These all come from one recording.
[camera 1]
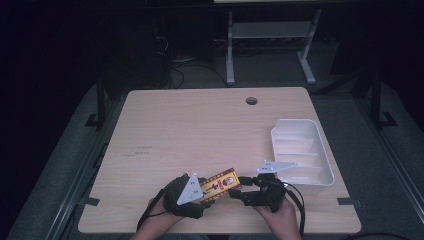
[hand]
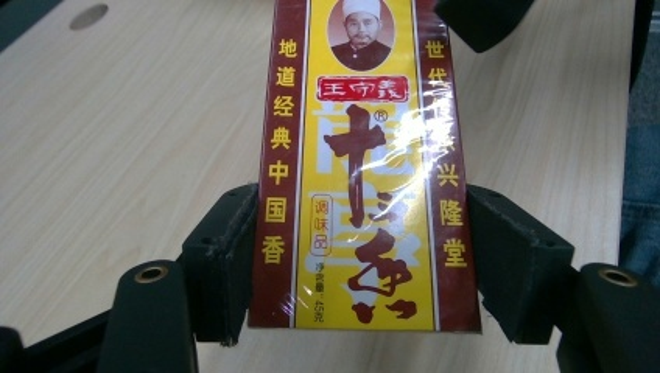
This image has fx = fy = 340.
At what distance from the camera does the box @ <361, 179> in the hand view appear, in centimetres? 8.8 cm
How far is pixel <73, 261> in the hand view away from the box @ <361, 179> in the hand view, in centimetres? 21.6 cm
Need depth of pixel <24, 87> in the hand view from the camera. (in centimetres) 33.8 cm
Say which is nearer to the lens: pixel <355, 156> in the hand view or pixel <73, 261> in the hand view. pixel <355, 156> in the hand view
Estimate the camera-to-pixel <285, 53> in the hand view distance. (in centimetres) 9.9 cm
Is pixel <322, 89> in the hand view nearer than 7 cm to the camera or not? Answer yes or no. no
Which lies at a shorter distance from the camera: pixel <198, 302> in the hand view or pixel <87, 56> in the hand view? pixel <198, 302> in the hand view
